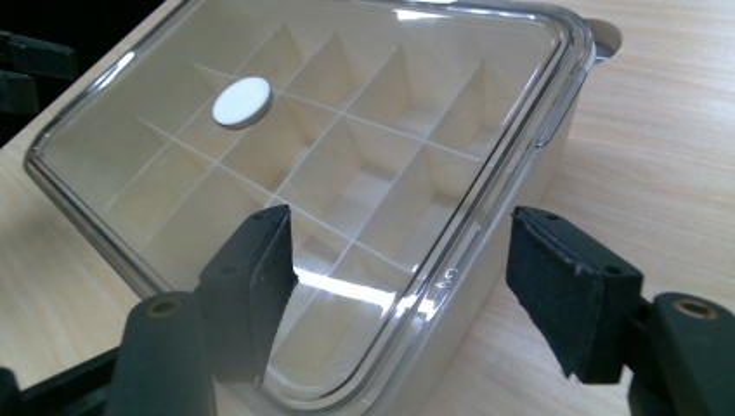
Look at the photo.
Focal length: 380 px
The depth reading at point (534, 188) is 17.0 cm.
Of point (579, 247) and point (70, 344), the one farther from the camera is point (70, 344).
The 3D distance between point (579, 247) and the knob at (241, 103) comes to 17.8 cm.
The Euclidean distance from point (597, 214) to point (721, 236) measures 5.0 cm.
